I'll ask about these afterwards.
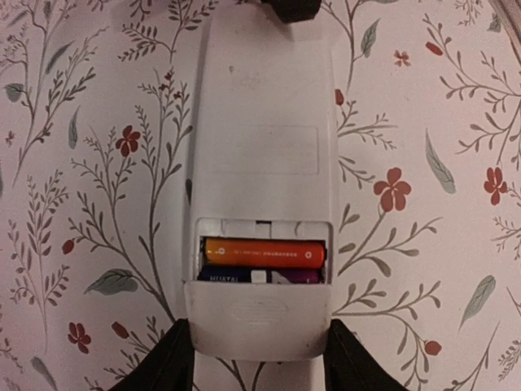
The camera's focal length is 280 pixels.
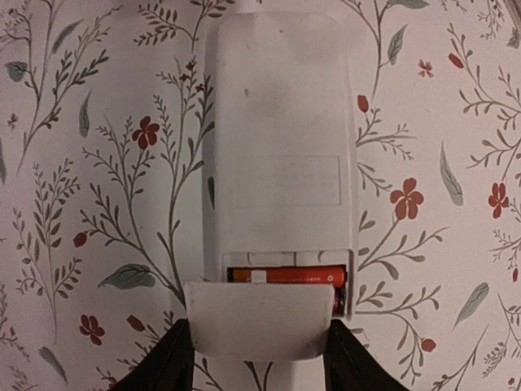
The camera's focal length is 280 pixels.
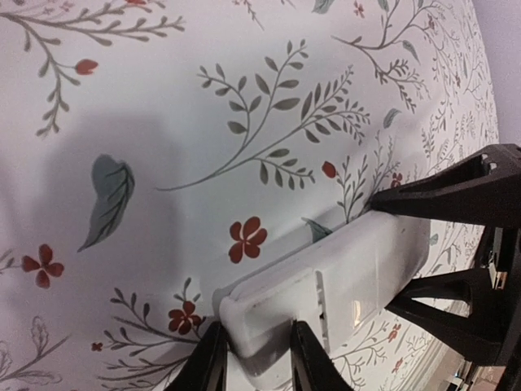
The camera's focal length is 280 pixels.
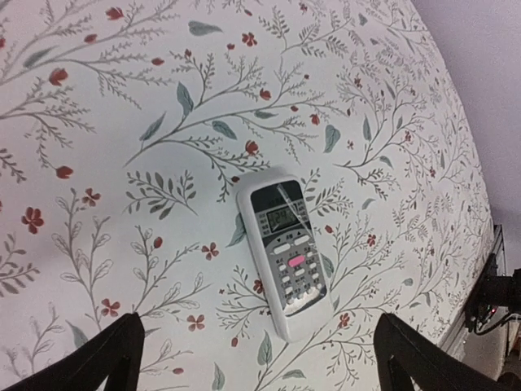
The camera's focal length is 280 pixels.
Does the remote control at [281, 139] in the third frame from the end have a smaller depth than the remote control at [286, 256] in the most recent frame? Yes.
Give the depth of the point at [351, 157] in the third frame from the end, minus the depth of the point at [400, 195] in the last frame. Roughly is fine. -21 cm.
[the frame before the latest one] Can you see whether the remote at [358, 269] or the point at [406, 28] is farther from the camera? The point at [406, 28].
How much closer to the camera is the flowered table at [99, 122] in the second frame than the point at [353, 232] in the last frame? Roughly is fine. 14 cm.
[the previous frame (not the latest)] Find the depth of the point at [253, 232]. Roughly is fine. ~10 cm.
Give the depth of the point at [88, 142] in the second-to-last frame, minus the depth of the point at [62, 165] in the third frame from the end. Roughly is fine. -5 cm.
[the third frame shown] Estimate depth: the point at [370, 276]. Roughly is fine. ~11 cm.
